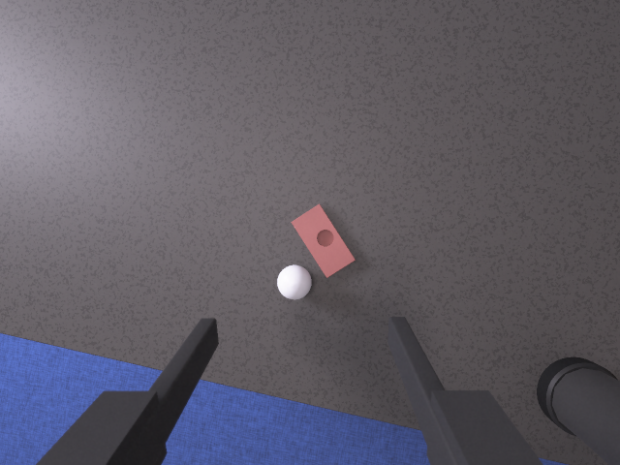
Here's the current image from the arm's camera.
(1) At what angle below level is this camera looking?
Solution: 86 degrees.
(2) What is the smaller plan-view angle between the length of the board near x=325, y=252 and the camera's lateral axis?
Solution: 57 degrees.
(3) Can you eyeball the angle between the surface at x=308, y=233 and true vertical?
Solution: 90 degrees.
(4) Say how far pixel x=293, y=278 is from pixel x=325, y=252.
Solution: 5.6 cm.
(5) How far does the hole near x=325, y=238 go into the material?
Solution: 0.9 cm.
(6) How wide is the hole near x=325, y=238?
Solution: 2.2 cm.
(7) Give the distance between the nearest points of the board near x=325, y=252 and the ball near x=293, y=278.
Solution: 1.6 cm.
